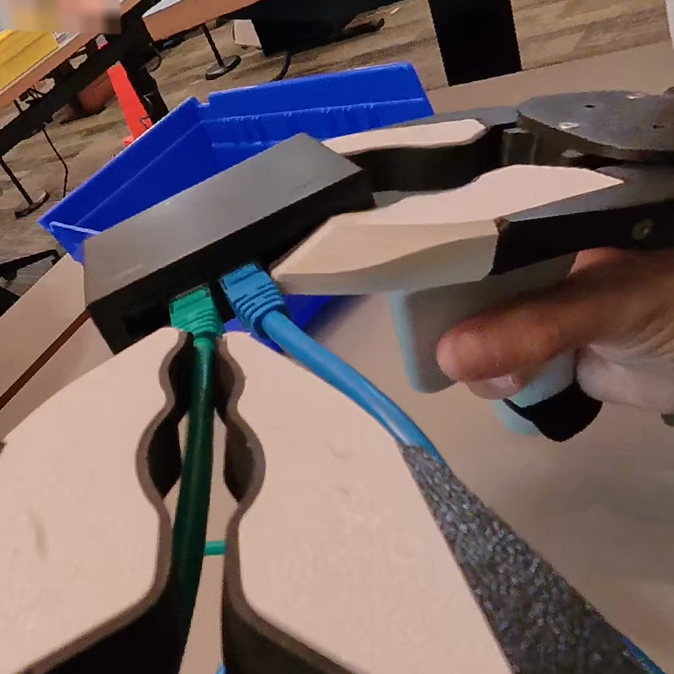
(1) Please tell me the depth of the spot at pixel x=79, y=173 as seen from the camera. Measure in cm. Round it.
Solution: Around 370 centimetres.
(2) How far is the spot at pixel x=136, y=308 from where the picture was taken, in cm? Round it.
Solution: Around 17 centimetres.
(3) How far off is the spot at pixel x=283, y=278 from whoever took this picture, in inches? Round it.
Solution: Around 7 inches.
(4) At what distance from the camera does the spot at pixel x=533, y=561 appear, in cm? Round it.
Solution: Around 8 centimetres.
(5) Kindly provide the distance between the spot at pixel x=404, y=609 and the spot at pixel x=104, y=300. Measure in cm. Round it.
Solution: Around 12 centimetres.
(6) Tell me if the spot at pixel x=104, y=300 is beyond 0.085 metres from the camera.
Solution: Yes.
